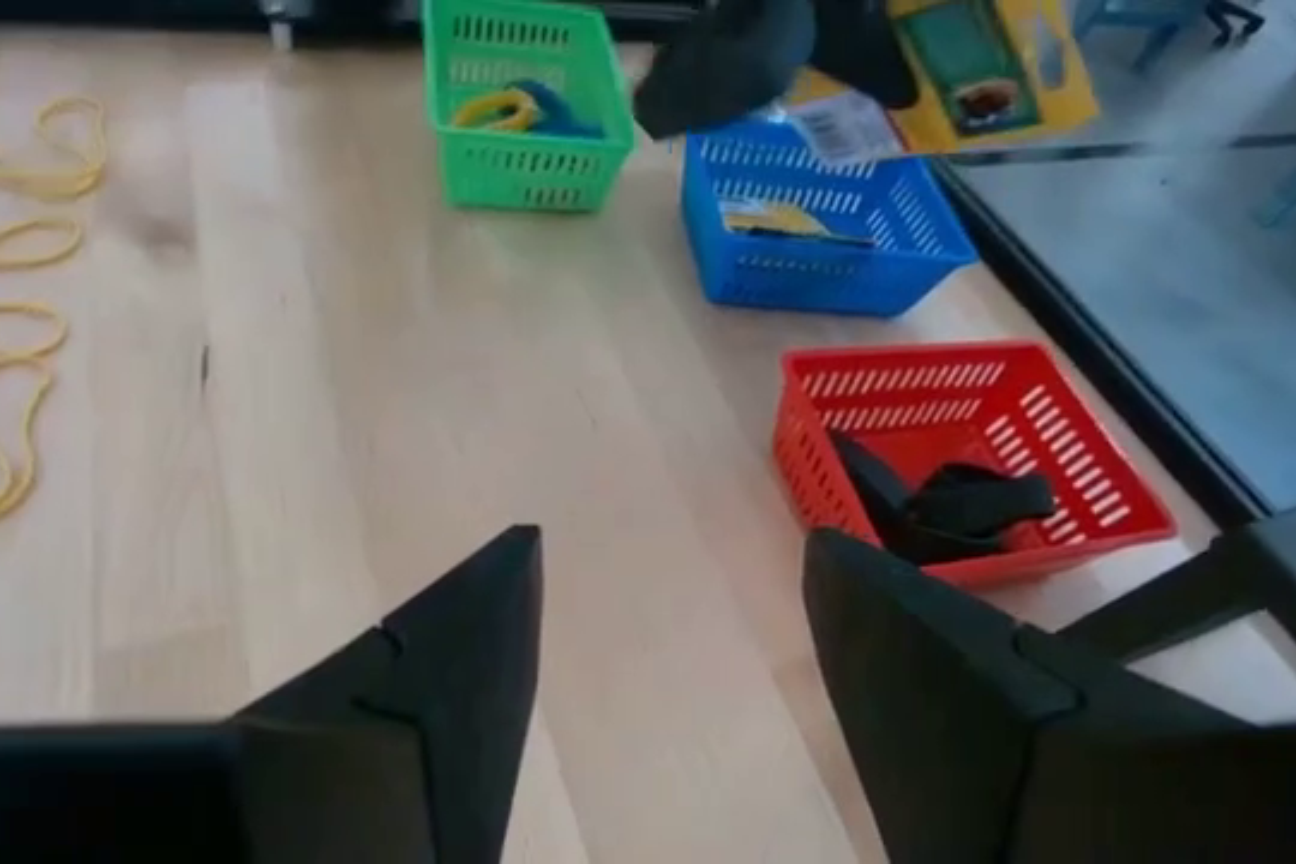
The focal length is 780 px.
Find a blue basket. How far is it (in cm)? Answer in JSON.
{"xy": [879, 202], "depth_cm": 50.4}
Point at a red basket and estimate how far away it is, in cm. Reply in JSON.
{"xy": [937, 404], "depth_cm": 40.2}
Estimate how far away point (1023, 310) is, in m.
0.504
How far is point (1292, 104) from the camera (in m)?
3.234
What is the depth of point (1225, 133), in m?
2.934
